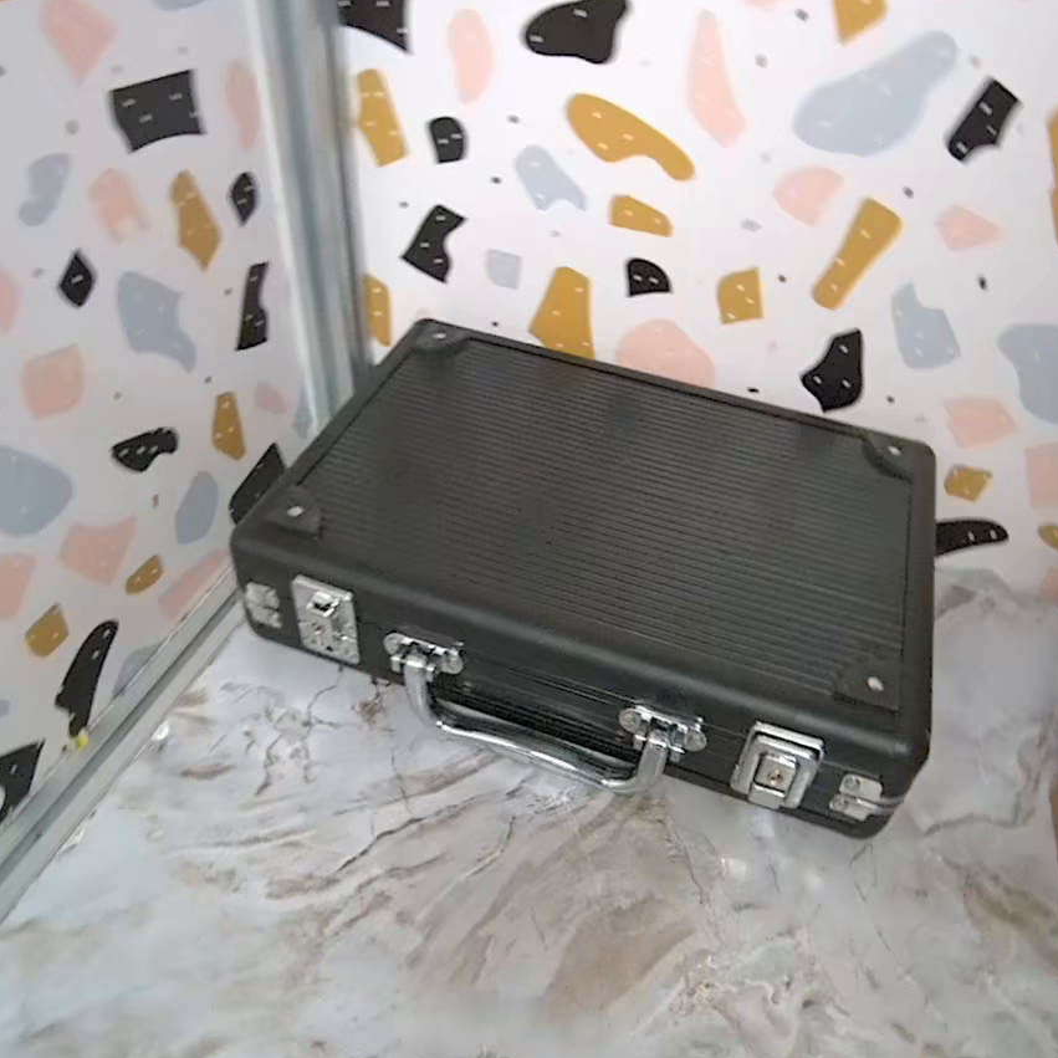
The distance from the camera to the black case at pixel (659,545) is 37 centimetres.
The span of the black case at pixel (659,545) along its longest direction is 29 centimetres.
